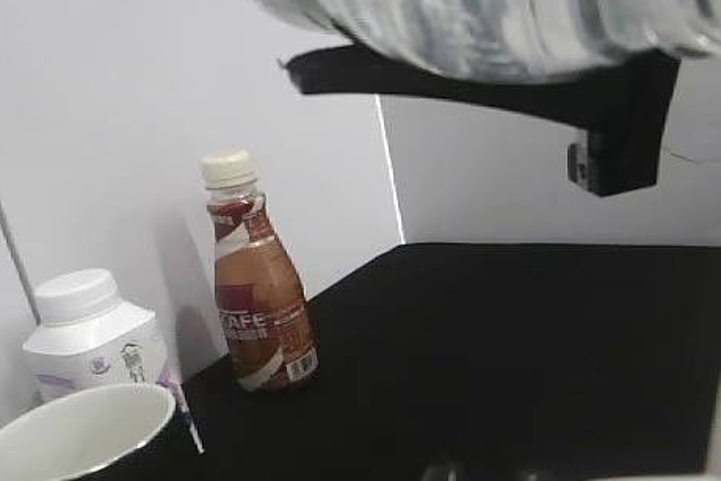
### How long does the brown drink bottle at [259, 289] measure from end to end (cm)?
15.5

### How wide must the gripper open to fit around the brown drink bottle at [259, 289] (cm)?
4.9

